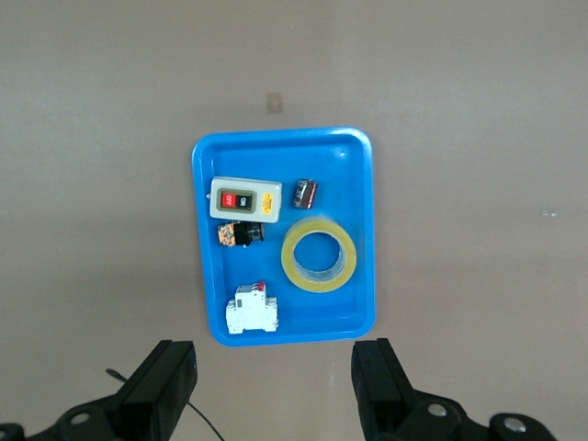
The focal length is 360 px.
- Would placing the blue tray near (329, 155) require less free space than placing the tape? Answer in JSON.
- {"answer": "no"}
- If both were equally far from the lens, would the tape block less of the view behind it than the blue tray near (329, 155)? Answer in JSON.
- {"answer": "yes"}
